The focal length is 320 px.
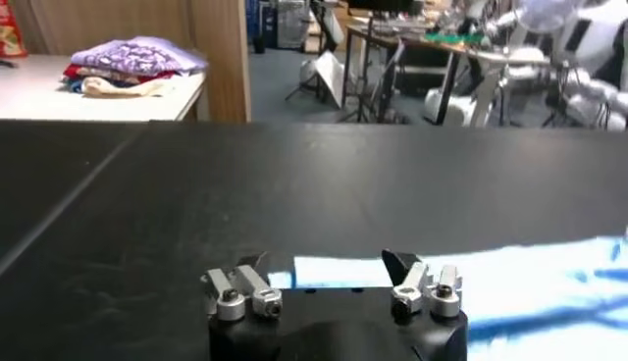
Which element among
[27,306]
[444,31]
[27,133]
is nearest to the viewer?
[27,306]

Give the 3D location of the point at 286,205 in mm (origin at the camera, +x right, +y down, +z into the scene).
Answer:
(-35, 29, 392)

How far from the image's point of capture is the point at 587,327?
262mm

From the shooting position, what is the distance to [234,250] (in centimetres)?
32.0

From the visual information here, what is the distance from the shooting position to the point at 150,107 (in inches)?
26.23

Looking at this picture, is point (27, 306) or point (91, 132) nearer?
point (27, 306)

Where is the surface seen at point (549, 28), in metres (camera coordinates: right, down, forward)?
(1.054, -0.686, 1.436)

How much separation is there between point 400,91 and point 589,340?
12.654ft

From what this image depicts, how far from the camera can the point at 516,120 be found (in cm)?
305.3

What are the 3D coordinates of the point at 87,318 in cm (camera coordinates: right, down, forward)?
(-17.5, 10.5, 24.6)

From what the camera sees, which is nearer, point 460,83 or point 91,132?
point 91,132

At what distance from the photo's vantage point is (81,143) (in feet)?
1.637

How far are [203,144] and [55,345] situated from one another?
34.2cm

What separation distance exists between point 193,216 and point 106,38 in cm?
114.1

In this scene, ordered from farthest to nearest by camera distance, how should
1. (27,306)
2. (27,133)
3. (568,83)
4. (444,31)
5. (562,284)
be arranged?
(444,31) → (568,83) → (27,133) → (562,284) → (27,306)

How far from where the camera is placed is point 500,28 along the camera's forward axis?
2283mm

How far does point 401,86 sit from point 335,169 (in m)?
3.727

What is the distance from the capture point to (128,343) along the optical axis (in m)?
0.231

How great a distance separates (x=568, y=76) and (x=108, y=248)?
184.8 centimetres

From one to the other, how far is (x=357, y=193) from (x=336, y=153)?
116mm

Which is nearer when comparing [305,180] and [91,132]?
[305,180]

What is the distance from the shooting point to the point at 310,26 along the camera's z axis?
530.7 cm

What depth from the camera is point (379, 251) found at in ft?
1.098
